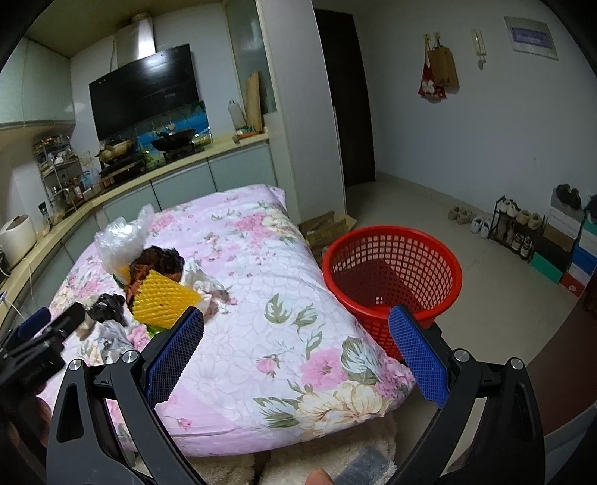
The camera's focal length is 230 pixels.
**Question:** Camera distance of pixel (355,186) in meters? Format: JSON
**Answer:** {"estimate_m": 2.393}

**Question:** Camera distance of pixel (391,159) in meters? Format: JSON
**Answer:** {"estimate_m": 2.205}

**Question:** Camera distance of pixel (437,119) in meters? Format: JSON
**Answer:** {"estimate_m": 1.472}

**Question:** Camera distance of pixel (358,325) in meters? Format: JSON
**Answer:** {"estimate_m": 0.228}

